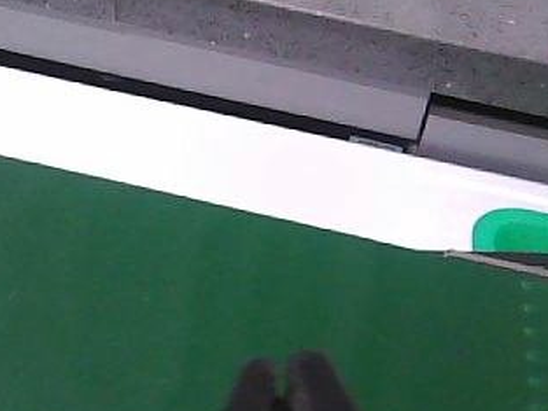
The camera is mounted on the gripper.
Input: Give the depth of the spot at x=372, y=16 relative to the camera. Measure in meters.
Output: Roughly 0.557 meters.
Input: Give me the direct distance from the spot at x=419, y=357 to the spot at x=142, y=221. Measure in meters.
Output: 0.143 meters
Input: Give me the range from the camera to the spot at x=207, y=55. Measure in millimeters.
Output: The camera is 601 millimeters from the spot at x=207, y=55.
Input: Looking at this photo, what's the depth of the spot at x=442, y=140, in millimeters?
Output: Approximately 600 millimeters.
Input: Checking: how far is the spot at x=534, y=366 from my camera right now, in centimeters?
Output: Looks like 37.0 centimeters.
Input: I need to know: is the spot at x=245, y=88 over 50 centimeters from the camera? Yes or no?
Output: Yes.
